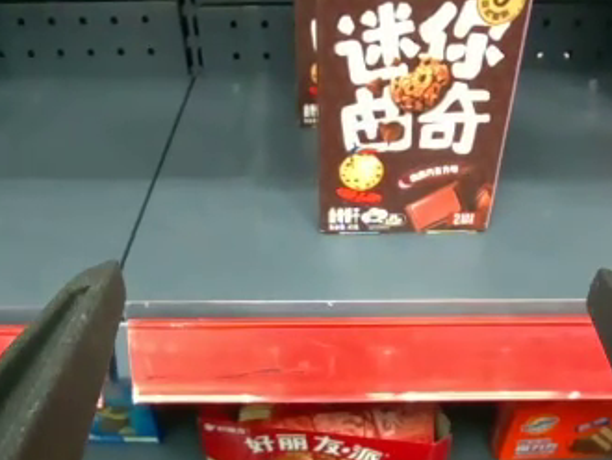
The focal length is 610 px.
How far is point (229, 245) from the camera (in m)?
0.323
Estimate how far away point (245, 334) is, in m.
0.282
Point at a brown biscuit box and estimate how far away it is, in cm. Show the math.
Position in the image: (421, 30)
Edges: (319, 101), (510, 101)
Size in pixels = 510 − 319 = 191 px
Real size ≈ 8.8 cm
Depth = focal length × real size / size in pixels = 610 × 8.8 / 191 = 28.1 cm
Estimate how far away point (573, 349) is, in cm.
28.9
